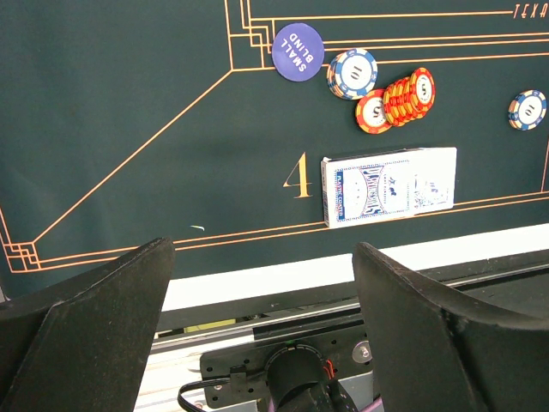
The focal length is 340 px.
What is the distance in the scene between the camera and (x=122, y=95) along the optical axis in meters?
0.28

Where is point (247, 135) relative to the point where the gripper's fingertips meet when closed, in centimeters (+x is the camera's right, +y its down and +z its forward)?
(-1.8, -8.6, 16.2)

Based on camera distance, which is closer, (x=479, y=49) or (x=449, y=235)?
(x=479, y=49)

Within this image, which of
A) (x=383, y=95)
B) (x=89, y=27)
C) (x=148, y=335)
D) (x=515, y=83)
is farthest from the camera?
(x=515, y=83)

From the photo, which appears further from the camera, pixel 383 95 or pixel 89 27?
pixel 383 95

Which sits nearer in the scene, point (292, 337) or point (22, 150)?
point (22, 150)

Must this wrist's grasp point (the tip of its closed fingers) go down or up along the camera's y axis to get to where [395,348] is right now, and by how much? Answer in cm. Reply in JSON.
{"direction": "down", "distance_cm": 2.4}

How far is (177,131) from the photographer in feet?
0.98

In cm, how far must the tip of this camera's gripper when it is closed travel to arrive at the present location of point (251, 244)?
19.3

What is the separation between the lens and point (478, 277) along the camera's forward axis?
412mm

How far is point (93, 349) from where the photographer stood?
86 millimetres

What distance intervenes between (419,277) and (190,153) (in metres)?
0.25

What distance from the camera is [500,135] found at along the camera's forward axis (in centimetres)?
36.1

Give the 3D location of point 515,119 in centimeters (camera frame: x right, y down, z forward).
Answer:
(25.6, -9.5, 35.2)

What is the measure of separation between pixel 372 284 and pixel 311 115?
22.8cm

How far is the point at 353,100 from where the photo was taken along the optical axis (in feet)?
1.05

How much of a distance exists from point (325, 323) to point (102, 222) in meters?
0.26

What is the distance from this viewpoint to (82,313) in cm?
8.1

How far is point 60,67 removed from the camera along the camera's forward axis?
269 mm

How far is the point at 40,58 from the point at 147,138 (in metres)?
0.10

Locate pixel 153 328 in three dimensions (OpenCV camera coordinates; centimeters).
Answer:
(-4.6, 4.6, 12.9)

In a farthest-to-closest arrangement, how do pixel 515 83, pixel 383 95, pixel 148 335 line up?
pixel 515 83
pixel 383 95
pixel 148 335

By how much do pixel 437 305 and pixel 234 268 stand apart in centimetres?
27.9

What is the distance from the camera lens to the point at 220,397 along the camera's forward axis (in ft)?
1.23

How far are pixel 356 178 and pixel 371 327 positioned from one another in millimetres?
218

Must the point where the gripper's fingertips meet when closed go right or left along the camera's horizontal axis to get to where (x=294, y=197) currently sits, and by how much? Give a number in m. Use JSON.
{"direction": "right", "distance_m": 0.027}

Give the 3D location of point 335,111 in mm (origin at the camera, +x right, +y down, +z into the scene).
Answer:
(60, -94, 321)
